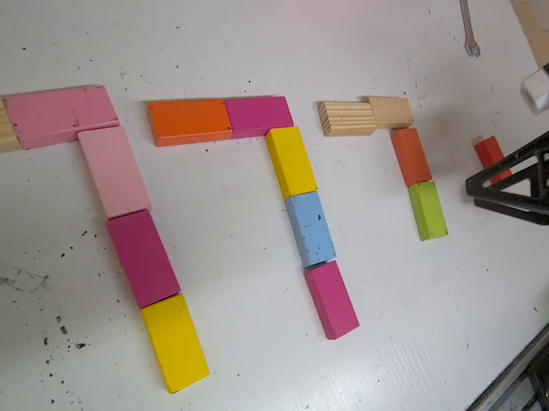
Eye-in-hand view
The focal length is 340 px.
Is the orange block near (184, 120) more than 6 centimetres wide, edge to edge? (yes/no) no
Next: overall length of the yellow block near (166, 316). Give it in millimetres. around 57 millimetres
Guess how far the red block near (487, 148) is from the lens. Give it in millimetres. The red block near (487, 148) sits about 459 millimetres away.
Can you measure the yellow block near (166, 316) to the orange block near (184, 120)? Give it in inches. 6 inches
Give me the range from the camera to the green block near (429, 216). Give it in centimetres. Somewhere near 38 centimetres.
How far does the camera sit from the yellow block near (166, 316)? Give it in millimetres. Looks like 237 millimetres.
